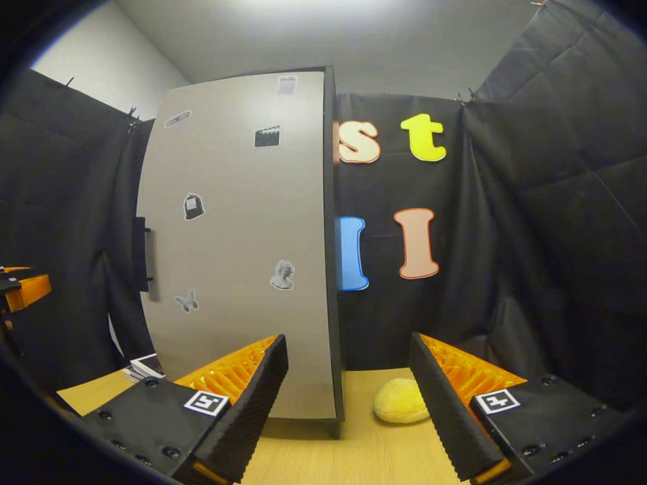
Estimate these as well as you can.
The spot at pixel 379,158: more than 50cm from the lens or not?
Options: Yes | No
Yes
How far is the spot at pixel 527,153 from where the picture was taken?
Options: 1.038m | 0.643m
0.643m
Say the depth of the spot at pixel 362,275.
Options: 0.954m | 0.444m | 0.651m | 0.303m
0.954m
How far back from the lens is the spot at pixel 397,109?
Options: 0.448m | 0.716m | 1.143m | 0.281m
1.143m
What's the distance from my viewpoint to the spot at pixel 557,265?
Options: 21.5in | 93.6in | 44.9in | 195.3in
21.5in
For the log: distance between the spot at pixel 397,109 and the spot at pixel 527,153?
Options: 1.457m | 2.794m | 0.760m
0.760m
